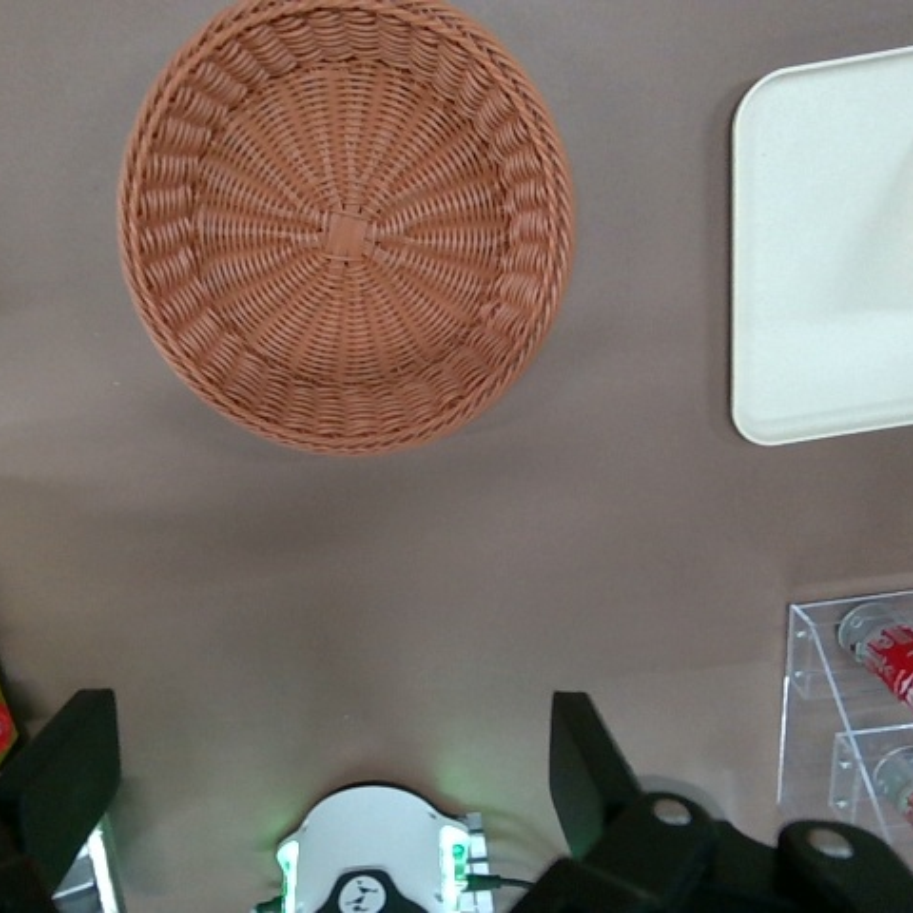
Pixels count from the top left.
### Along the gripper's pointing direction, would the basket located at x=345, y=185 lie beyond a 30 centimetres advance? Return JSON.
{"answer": true}

